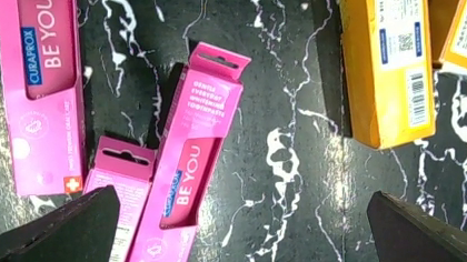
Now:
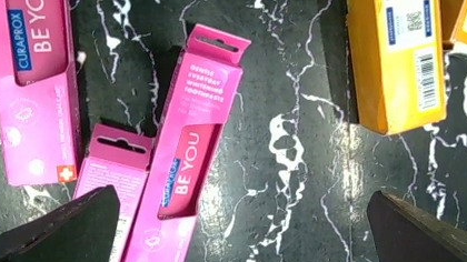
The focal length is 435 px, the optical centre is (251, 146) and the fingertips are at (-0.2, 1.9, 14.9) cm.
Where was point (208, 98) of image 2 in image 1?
[209, 113]
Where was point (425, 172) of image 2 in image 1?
[415, 184]
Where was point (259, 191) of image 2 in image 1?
[256, 202]
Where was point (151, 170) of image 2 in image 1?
[154, 181]
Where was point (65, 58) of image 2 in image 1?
[73, 73]
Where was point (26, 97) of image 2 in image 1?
[36, 110]
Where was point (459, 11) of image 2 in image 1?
[448, 33]
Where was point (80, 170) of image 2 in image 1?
[86, 181]
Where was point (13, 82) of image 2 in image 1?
[24, 96]
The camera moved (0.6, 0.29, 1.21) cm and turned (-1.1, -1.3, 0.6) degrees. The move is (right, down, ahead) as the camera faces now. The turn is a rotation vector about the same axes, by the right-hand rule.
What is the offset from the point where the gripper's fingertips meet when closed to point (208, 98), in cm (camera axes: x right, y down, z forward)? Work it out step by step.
Match in image 1: (209, 113)
Lens distortion: small, but there's too little parallax to triangulate reliably
Depth by eye ≈ 26.2 cm
Right of the camera = (x - centre x) * depth / focal length = (208 - 251) * 26.2 / 435 = -2.6 cm
Down from the camera = (y - centre y) * depth / focal length = (98 - 146) * 26.2 / 435 = -2.9 cm
From the fingertips = (right, down, depth) - fingertips = (-2.6, -2.9, 26.2) - (-0.2, 1.9, 14.9) = (-2.4, -4.8, 11.3) cm
Would the fingertips close on that exact spot? no
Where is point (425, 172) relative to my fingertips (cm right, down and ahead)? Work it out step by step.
Match in image 1: (415, 184)
Lens distortion: small
Corrected for the turn = (415, 184) rotated by (1.1, 1.3, -0.6) degrees = (426, 174)
Parallax in y = 174 - 172 = 2 px, too small to triangulate
Depth by eye ≈ 36.0 cm
Right of the camera = (x - centre x) * depth / focal length = (425 - 251) * 36.0 / 435 = 14.4 cm
Down from the camera = (y - centre y) * depth / focal length = (172 - 146) * 36.0 / 435 = 2.2 cm
From the fingertips = (right, down, depth) - fingertips = (14.4, 2.2, 36.0) - (-0.2, 1.9, 14.9) = (14.6, 0.3, 21.1) cm
Would the fingertips close on that exact spot? no
